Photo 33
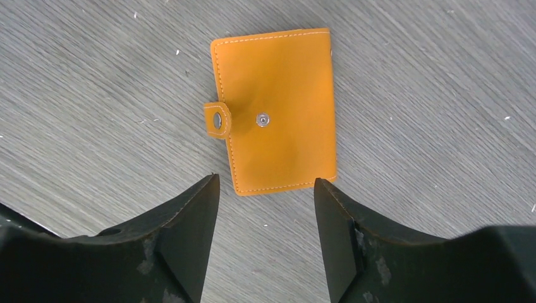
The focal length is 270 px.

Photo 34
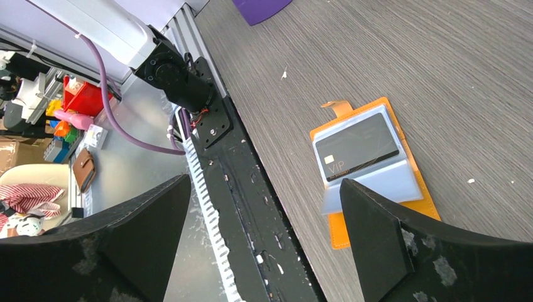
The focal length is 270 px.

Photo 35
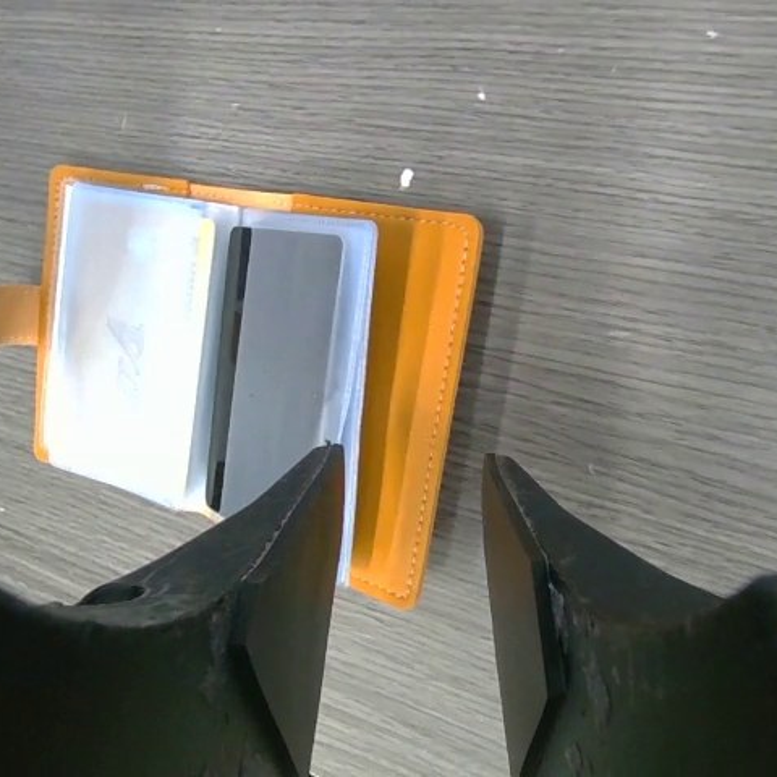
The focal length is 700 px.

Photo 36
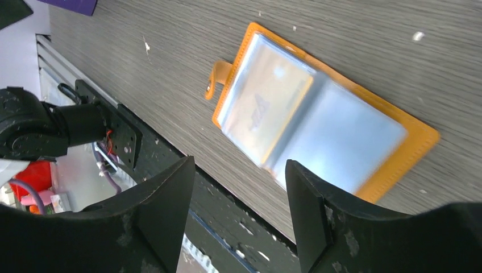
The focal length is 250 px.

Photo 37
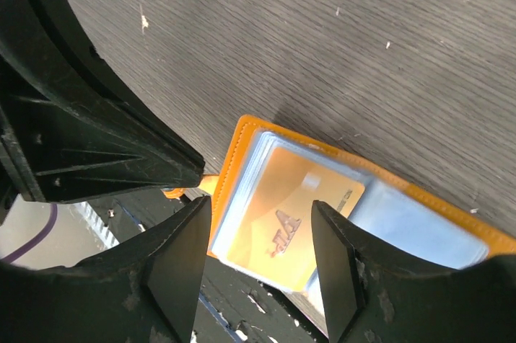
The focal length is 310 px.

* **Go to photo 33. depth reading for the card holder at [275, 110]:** 0.177 meters
